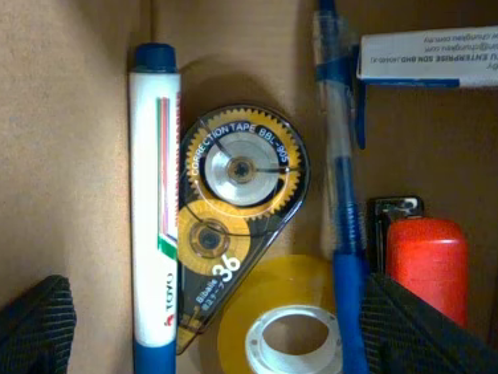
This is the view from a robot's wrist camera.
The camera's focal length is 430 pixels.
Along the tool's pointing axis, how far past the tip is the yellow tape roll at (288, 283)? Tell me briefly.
Looks like 0.046m.
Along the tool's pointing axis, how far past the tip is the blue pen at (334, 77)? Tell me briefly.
Looks like 0.066m.
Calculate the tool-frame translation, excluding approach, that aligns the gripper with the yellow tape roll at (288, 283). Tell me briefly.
Go 0.025m right and 0.041m down.
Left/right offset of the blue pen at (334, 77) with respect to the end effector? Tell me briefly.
Probably 0.038m right.
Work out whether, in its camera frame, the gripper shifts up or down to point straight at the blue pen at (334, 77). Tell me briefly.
In the picture, up.
